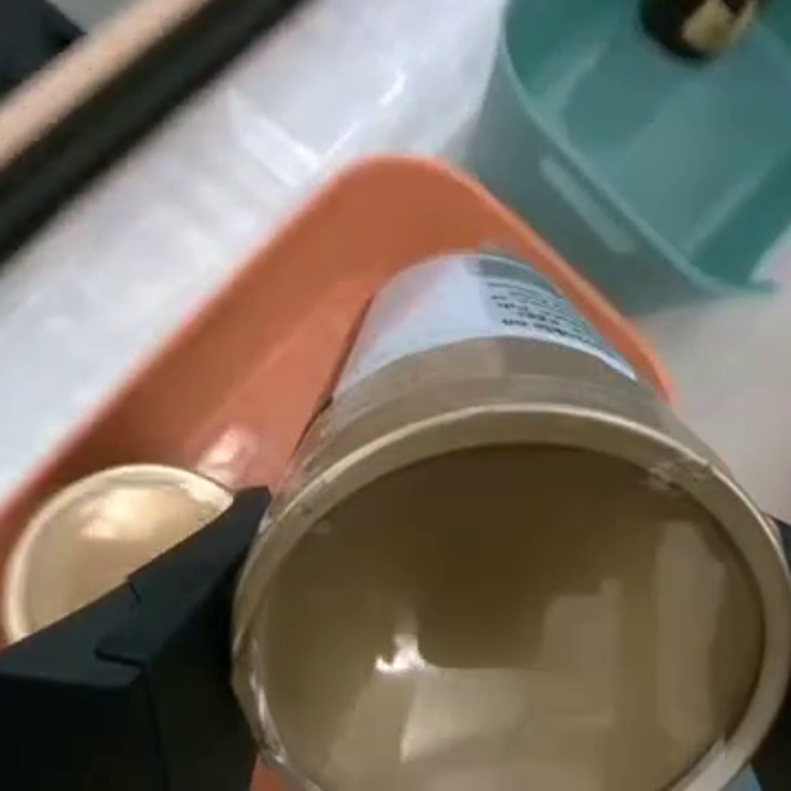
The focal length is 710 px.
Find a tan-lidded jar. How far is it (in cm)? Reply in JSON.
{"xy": [513, 611], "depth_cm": 7.8}
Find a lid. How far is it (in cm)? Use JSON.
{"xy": [132, 508], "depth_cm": 16.3}
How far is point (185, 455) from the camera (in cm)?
27.3
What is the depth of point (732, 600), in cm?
7.3
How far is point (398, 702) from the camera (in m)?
0.079
